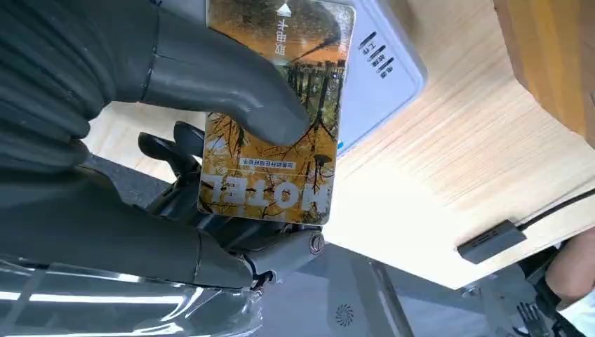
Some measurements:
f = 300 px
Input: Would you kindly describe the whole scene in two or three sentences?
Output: A dark robotic hand is holding a hotel key card with an autumn tree picture, and the lettering appears upside down. Behind it is a pale wooden table with a light-coloured plastic device, a brown object at the upper right and a small black item on a cable. A grey floor and part of a person can be seen beyond the table.
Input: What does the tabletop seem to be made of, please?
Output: It seems to be made of light wood or a wood-look laminate.
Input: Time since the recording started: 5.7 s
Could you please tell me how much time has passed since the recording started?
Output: 5.7 seconds
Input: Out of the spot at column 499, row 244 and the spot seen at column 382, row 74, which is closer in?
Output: Pretty sure it's the spot seen at column 382, row 74.
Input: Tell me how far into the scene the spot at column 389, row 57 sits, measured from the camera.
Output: Somewhere near 13.7cm.
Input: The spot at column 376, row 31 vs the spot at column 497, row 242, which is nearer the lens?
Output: The spot at column 376, row 31, I think.
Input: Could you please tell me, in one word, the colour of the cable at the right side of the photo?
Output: Black
